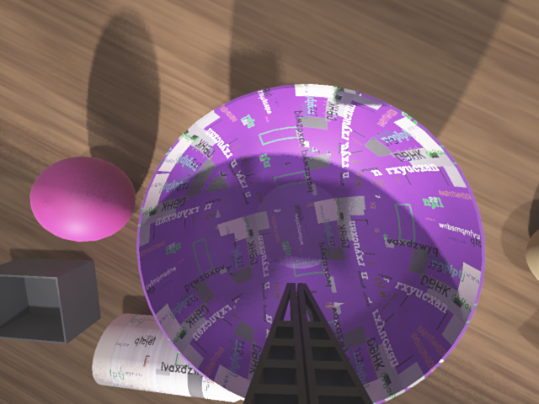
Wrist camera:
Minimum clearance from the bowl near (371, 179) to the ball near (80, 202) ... 5.5 centimetres
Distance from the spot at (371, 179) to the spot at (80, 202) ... 20.0 centimetres
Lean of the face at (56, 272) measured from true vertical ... 0°
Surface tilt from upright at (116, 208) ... 14°
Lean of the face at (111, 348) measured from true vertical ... 51°
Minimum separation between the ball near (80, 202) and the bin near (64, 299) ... 4.0 centimetres
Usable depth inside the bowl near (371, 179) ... 8.4 centimetres
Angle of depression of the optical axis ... 79°
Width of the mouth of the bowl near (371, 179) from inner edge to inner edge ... 17.2 centimetres
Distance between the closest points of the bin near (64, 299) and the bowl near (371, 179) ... 12.1 centimetres
